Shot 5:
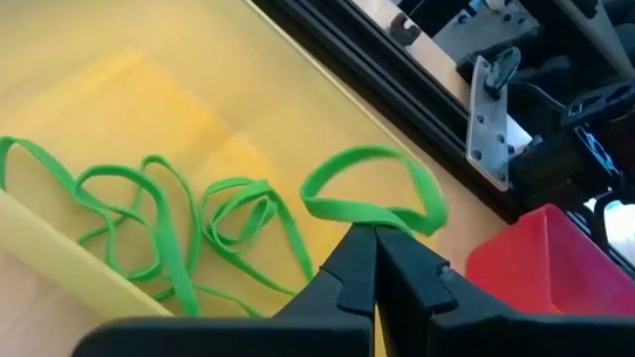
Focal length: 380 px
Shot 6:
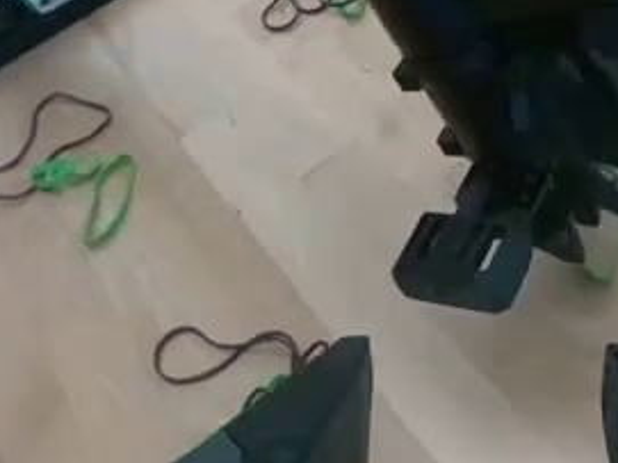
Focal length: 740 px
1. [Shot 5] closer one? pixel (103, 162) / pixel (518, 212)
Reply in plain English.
Pixel (103, 162).
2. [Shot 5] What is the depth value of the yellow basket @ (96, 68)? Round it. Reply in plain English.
The camera is 19 cm from the yellow basket @ (96, 68).
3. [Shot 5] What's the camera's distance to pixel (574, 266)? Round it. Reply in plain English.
About 26 cm from the camera.
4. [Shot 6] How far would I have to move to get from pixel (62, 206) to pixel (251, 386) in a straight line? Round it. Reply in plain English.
~22 cm
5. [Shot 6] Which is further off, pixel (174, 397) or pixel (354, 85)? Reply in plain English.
Pixel (354, 85) is deeper.
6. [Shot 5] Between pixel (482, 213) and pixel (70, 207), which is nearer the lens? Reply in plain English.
Pixel (70, 207) is the nearer one.
